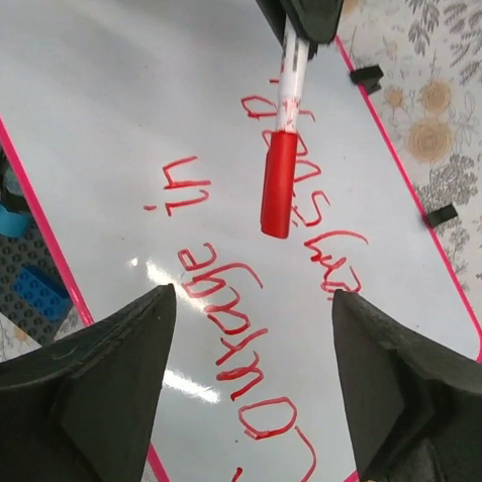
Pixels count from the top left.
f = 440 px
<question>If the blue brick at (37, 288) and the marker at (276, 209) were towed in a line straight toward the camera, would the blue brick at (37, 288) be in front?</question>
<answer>no</answer>
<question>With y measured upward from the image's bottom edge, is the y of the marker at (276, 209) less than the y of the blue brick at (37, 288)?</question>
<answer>no</answer>
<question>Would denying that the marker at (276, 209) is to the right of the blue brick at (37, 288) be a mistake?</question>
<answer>yes</answer>
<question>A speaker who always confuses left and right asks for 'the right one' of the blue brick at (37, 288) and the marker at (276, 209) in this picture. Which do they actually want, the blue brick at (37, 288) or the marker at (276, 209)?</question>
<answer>the blue brick</answer>
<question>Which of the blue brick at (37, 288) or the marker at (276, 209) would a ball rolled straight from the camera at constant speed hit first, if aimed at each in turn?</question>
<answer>the marker</answer>
